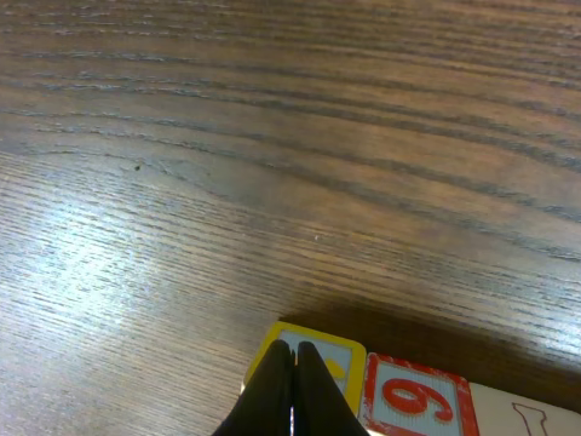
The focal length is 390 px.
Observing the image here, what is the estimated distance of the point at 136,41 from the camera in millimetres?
108

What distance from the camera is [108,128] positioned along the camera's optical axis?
0.120 m

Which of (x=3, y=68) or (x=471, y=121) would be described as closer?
(x=471, y=121)

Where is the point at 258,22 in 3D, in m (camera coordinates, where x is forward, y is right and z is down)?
(0.098, -0.008, -0.049)

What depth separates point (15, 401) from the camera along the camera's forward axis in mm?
179

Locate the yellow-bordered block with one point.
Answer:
(329,359)

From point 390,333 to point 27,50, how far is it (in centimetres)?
13.9

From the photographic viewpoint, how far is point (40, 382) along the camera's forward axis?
0.169 metres

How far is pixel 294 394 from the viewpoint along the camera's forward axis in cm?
7.8

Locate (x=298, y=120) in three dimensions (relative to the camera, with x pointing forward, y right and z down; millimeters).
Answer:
(103, 2, -26)

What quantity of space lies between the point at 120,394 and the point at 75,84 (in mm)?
119

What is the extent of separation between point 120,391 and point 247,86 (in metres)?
0.131

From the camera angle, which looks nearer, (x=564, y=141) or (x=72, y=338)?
(x=564, y=141)

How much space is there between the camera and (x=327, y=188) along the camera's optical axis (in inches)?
4.22

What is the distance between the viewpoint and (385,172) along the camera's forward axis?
0.334ft

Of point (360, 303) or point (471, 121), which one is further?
point (360, 303)

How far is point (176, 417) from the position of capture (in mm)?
154
